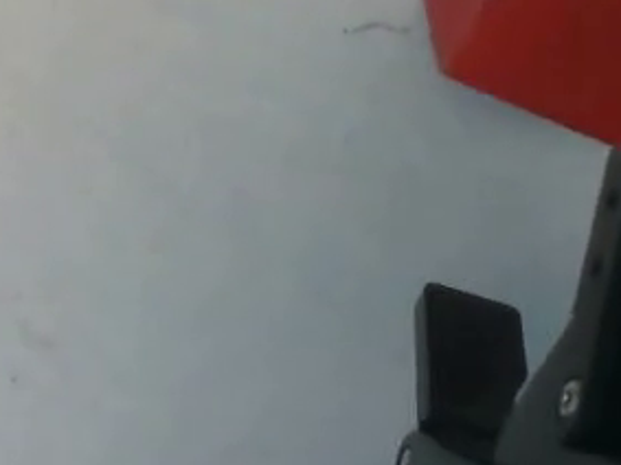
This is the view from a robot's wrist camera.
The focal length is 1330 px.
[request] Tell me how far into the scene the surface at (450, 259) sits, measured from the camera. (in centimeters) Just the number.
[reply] 36.6
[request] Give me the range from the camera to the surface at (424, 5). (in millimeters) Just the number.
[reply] 326
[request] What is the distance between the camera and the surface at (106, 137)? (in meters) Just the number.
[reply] 0.344
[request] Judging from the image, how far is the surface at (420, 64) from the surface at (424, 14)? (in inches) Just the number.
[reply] 0.5
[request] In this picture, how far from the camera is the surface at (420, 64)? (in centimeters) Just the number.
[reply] 33.5
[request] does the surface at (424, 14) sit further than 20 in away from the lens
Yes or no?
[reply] No
